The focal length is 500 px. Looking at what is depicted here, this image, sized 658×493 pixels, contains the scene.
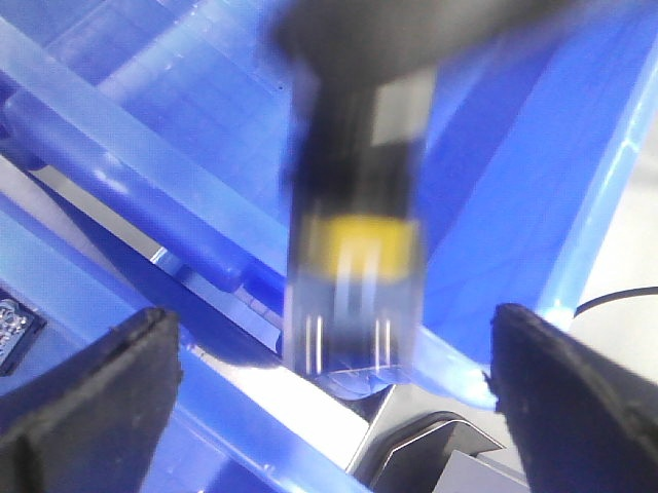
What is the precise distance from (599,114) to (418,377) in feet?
0.595

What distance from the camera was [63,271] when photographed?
0.166 metres

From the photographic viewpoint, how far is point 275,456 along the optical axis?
162 millimetres

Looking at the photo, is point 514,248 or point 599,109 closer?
point 514,248

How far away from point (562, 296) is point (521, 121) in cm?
24.8

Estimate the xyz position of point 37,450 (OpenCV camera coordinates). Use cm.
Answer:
(-3.8, 3.0, 6.6)

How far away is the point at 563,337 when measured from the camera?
0.090m

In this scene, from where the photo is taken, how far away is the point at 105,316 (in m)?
0.166

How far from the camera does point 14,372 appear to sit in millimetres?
279

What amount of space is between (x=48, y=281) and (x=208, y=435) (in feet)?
0.236

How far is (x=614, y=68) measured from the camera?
0.981 feet

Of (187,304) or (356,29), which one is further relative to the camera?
(187,304)

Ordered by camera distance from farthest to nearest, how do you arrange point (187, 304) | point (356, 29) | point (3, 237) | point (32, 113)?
point (187, 304)
point (32, 113)
point (3, 237)
point (356, 29)

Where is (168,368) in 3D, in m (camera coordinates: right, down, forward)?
(-0.034, 0.031, 0.107)

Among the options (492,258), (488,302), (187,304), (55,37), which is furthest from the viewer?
(55,37)

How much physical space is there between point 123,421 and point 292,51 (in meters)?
0.076

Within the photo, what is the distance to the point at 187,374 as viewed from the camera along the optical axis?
0.166 m

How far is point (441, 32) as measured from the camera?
88mm

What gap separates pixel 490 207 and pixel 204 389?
231 mm

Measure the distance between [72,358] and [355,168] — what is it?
0.206 feet

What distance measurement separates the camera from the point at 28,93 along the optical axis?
18.4 centimetres

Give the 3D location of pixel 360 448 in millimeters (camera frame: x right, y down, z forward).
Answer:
(18, 135, 304)
